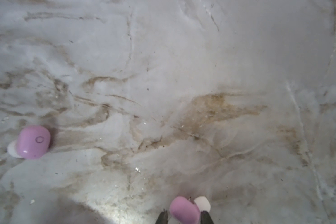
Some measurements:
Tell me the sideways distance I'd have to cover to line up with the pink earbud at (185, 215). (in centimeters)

right: 0.2 cm

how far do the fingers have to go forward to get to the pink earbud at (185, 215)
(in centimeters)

0.6 cm

